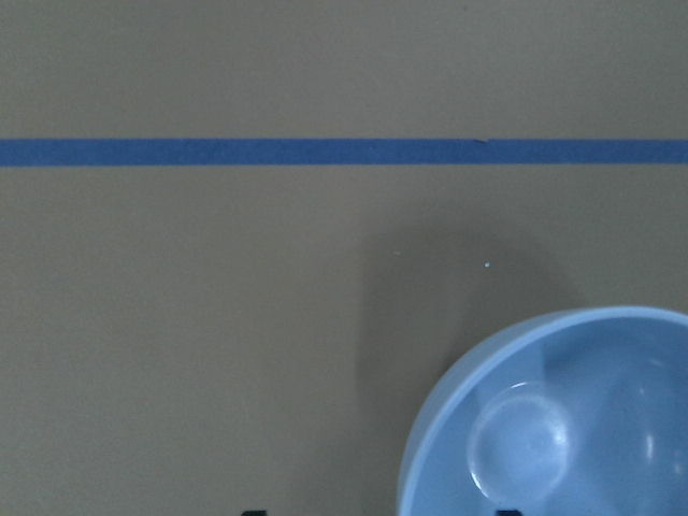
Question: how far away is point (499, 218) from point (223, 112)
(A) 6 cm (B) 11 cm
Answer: (B)

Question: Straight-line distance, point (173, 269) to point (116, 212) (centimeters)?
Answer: 3 cm.

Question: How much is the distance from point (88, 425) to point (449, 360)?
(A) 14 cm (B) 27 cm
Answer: (A)

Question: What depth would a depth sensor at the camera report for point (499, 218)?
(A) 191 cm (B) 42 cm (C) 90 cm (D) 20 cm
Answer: (D)

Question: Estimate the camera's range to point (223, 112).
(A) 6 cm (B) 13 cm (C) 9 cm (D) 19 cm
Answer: (D)

